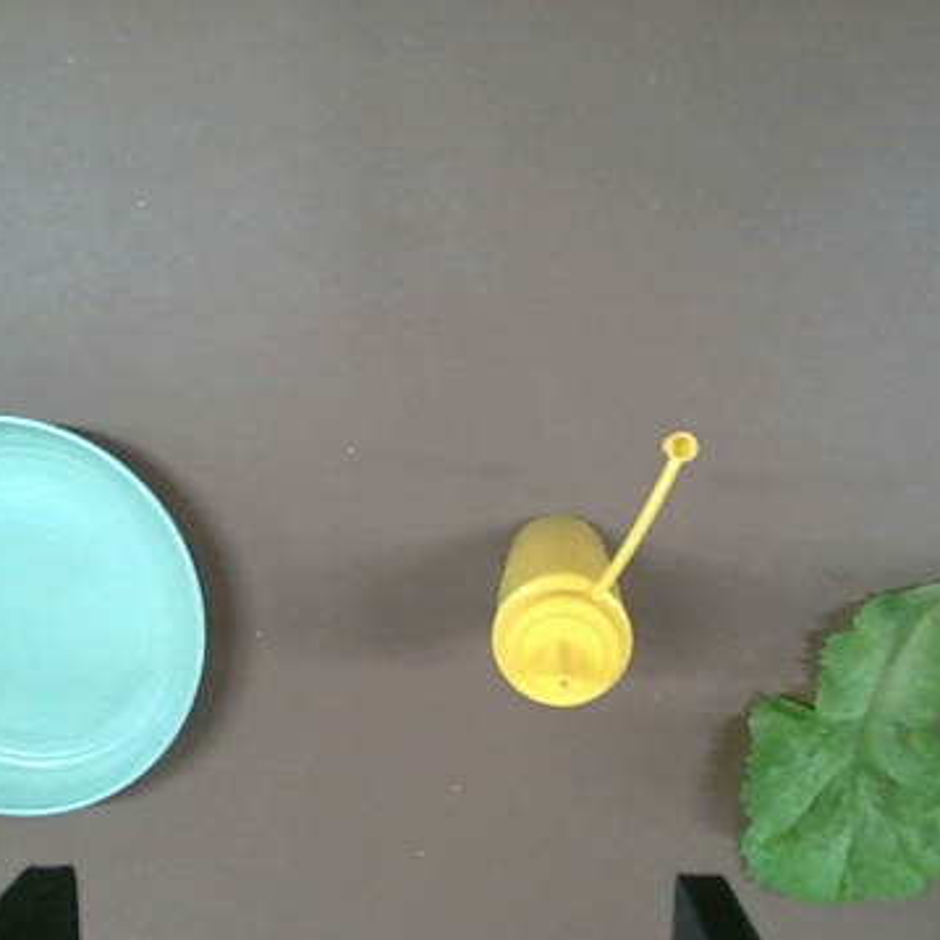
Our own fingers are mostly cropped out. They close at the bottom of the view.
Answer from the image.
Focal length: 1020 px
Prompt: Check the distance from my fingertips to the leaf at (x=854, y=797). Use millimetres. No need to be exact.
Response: approx. 384 millimetres

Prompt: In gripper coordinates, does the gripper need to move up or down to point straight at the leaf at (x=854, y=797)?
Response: down

